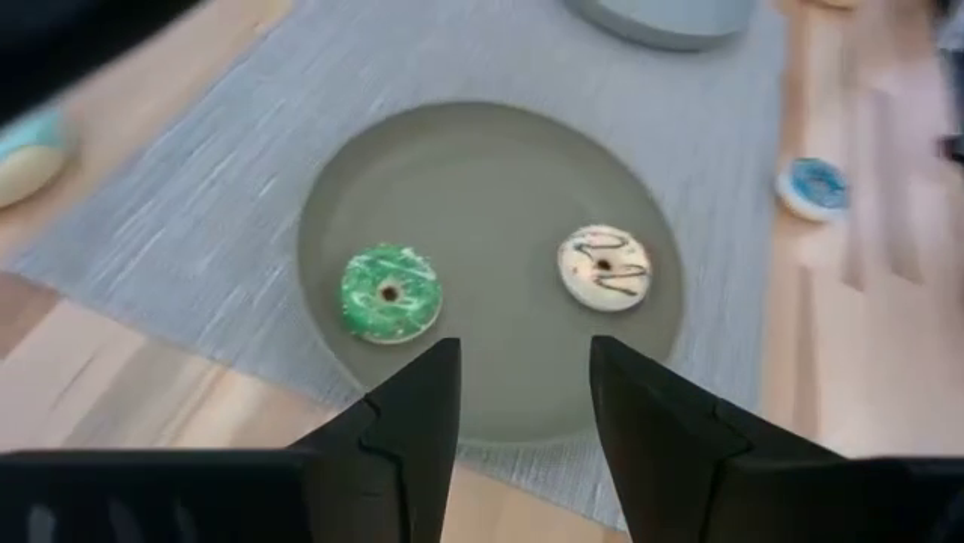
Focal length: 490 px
Input: Is pulling the tiny green donut located at x=389, y=281 to the right in the photo a way to move it away from the white-iced sprinkled donut located at x=604, y=261?
Output: no
Input: In a horizontally flipped copy of this image, which side of the tiny green donut located at x=389, y=281 would the white-iced sprinkled donut located at x=604, y=261 be on, right or left?
Output: left
